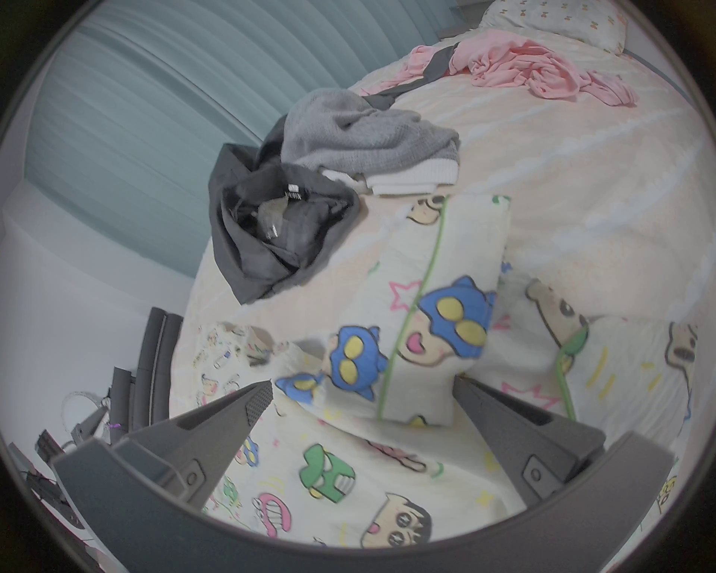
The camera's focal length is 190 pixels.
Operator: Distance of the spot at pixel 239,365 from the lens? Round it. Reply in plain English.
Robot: It's 20 centimetres away.
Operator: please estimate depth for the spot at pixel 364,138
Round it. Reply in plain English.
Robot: Looks like 15 centimetres.
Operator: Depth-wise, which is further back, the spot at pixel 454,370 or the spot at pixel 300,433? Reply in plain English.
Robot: The spot at pixel 300,433 is further.
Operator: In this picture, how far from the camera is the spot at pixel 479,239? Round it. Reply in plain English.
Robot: 9 centimetres or so.
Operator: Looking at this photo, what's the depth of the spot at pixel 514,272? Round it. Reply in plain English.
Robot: The spot at pixel 514,272 sits about 9 centimetres away.
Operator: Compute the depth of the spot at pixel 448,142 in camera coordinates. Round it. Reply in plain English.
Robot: It's roughly 14 centimetres from the lens.
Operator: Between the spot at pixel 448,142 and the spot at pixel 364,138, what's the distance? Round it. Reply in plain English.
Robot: Around 8 centimetres.
